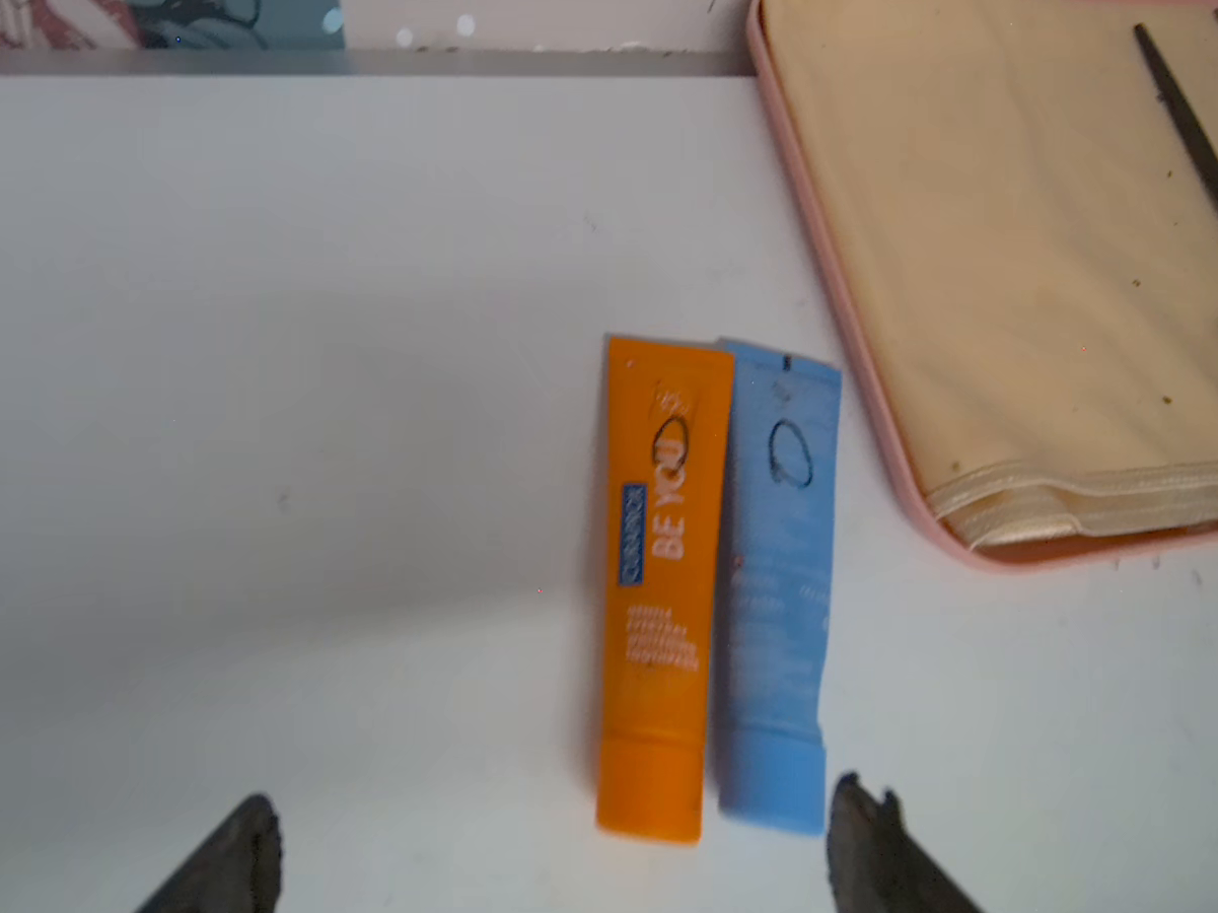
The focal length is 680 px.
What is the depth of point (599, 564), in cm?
22.5
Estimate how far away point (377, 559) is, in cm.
21.6
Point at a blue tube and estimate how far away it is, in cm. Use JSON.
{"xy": [776, 573], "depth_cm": 20.8}
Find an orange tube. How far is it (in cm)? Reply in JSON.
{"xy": [662, 573], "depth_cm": 20.1}
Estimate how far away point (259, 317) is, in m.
0.240
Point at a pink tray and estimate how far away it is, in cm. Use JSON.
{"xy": [1055, 553], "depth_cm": 23.7}
